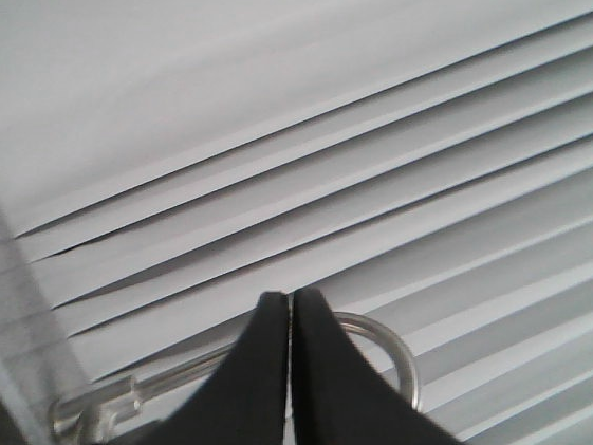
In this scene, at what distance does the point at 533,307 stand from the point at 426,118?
1.104ft

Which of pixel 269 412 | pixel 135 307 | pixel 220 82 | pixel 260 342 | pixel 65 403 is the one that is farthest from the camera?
pixel 135 307

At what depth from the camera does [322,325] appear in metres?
0.100

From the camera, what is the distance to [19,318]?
0.573 m

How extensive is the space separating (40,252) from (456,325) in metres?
0.574

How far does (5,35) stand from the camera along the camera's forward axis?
1.824 feet

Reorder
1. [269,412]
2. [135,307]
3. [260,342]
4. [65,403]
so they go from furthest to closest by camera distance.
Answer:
[135,307] → [65,403] → [260,342] → [269,412]

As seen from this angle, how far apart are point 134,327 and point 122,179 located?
0.697 ft

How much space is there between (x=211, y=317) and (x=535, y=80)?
22.05 inches

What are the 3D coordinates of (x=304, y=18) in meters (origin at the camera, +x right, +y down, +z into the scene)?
(0.010, -0.253, 0.637)

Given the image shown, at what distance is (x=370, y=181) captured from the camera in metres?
0.712

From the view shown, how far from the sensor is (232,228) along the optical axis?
2.301ft

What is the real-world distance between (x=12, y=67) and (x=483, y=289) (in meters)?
0.676

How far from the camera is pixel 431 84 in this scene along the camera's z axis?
0.693m

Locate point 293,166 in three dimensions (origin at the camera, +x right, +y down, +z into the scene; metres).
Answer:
(-0.004, -0.075, 0.698)

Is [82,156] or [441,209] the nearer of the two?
[82,156]

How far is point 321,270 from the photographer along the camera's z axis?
73.0 cm

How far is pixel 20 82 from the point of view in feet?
1.900

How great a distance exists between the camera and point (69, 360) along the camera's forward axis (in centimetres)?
68.3

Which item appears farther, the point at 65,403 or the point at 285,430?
the point at 65,403

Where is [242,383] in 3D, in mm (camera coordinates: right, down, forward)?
(-8, 24, 79)

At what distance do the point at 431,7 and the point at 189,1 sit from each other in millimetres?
307

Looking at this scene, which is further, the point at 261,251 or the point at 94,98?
the point at 261,251
